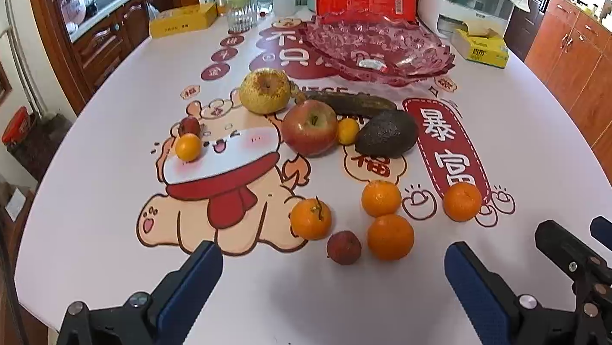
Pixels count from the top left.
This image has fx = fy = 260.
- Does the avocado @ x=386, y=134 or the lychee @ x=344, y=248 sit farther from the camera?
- the avocado
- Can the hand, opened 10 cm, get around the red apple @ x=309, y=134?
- Yes.
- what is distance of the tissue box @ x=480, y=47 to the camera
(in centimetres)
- The depth is 51.6 cm.
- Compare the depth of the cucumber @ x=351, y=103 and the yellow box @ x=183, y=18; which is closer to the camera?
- The cucumber is nearer.
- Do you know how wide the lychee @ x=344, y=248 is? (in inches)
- The lychee @ x=344, y=248: about 1.2 in.
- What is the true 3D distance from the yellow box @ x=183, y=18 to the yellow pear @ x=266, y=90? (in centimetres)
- Best guess: 46.4 cm.
